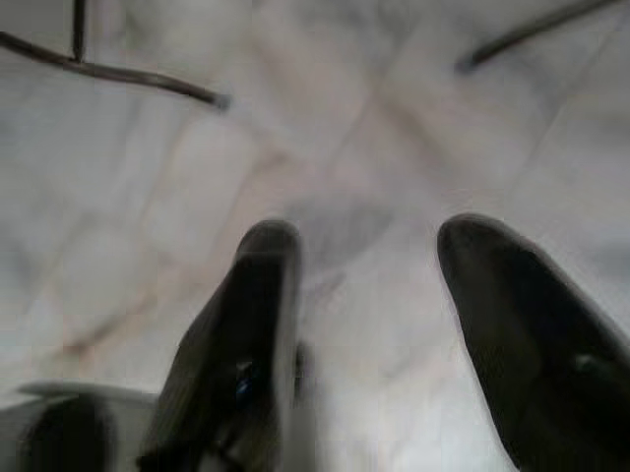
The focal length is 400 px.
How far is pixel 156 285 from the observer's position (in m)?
0.680

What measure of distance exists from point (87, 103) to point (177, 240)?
0.361 m

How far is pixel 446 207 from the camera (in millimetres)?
630

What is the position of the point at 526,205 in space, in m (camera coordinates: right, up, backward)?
(0.332, 0.044, -0.623)

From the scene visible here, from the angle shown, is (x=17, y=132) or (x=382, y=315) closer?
(x=382, y=315)

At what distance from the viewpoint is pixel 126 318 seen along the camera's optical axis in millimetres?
681

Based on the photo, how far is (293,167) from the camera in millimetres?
668

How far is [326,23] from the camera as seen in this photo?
754 mm

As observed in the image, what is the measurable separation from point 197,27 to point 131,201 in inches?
14.52

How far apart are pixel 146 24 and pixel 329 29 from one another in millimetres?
369

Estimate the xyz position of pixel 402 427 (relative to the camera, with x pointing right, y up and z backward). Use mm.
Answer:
(131, -291, -595)

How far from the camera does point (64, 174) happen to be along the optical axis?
30.69 inches

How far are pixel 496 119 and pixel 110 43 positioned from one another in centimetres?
74.9

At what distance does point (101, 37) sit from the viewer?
797 mm

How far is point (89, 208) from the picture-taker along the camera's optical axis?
757mm

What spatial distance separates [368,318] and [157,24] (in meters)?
0.699

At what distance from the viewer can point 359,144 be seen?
66.2cm

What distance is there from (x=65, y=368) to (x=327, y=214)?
0.523 metres

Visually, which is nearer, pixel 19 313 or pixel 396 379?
pixel 396 379

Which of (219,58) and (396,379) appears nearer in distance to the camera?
(396,379)

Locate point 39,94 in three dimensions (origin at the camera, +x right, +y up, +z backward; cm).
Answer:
(-55.5, 28.0, -80.2)
